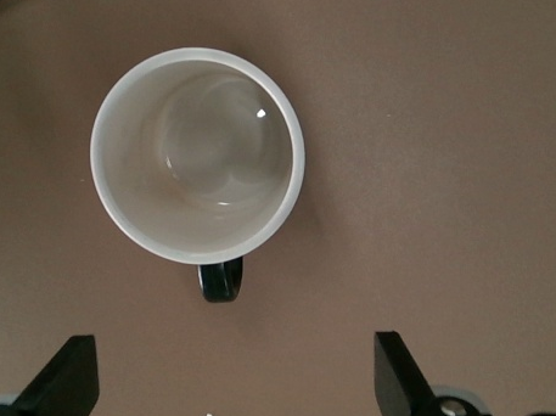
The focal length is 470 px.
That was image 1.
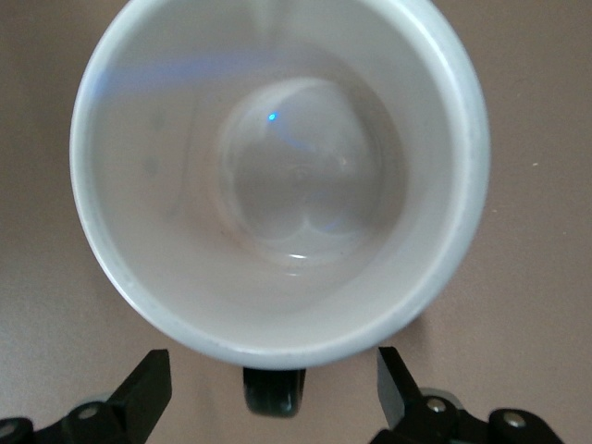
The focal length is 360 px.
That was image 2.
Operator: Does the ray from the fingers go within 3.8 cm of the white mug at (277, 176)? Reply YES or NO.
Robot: NO.
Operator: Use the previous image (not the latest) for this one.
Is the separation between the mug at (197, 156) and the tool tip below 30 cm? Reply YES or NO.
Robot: YES.
